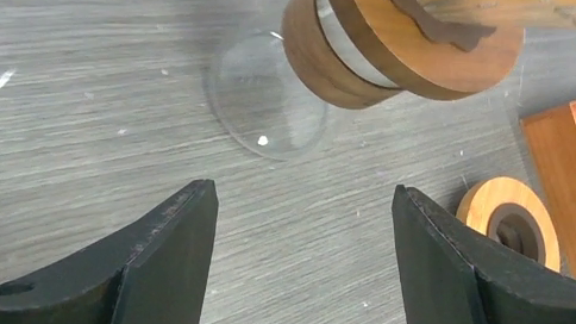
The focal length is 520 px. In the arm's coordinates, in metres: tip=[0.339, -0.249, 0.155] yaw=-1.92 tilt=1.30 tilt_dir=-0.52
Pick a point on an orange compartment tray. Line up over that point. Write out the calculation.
Orange compartment tray: pixel (556, 169)
Spot straight below the gripper: (163, 257)
Offset right in the picture ≈ 0.308 m
Offset up in the picture ≈ 0.090 m
Picture right, in the arm's axes = (cos(yaw), sin(yaw)) = (cos(-1.92), sin(-1.92)) = (-0.342, -0.940)
Picture up, in the arm's axes = (-sin(yaw), cos(yaw)) = (0.940, -0.342)
Move = offset right × picture right + offset up × picture up = 0.308 × (-0.342, -0.940) + 0.090 × (0.940, -0.342) = (-0.021, -0.320) m
Goal = tip + move = (0.339, -0.249) + (-0.021, -0.320) = (0.318, -0.569) m
Length of the move = √((-0.021)² + (-0.320)²) = 0.321 m
Already lined up (within 0.02 m)? 0.321 ≥ 0.02, so no
